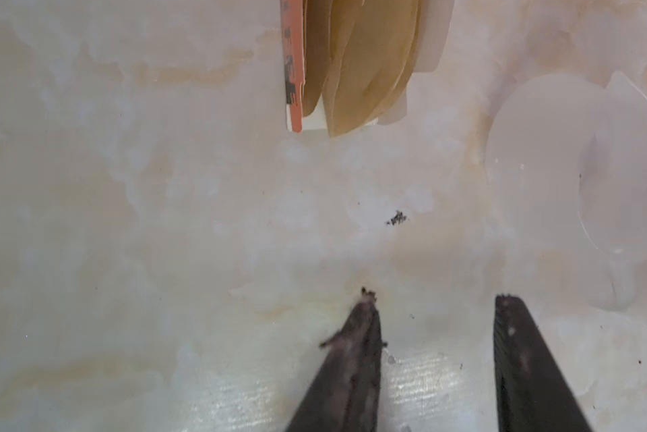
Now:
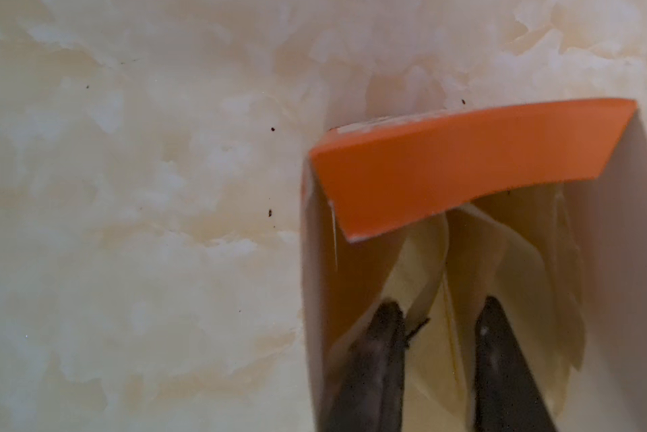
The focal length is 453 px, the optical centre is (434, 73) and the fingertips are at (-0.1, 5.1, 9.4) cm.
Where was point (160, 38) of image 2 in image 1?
out of view
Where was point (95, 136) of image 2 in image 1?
out of view
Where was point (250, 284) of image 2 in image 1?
[222, 15]
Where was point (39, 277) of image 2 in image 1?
out of view
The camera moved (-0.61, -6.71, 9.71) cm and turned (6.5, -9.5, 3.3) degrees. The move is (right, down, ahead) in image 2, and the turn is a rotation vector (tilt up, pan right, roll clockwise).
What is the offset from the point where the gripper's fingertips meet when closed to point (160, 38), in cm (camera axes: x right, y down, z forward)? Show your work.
In image 1: out of view, so can't triangulate
Depth by eye ≈ 16.8 cm
Right of the camera = (x − centre x) × depth / focal length = (160 − 434) × 16.8 / 453 = -10.2 cm
Down from the camera = (y − centre y) × depth / focal length = (38 − 73) × 16.8 / 453 = -1.3 cm
From the fingertips = (right, down, depth) − fingertips = (-10.2, -1.3, 16.8) − (-0.1, 5.1, 9.4) = (-10.1, -6.4, 7.4) cm
If I closed now, would that point be between the fingertips? no
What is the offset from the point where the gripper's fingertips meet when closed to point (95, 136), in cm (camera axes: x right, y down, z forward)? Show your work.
In image 1: out of view, so can't triangulate
Depth by eye ≈ 16.1 cm
Right of the camera = (x − centre x) × depth / focal length = (95 − 434) × 16.1 / 453 = -12.0 cm
Down from the camera = (y − centre y) × depth / focal length = (136 − 73) × 16.1 / 453 = 2.2 cm
From the fingertips = (right, down, depth) − fingertips = (-12.0, 2.2, 16.1) − (-0.1, 5.1, 9.4) = (-11.9, -2.9, 6.7) cm
If I closed now, would that point be between the fingertips? no
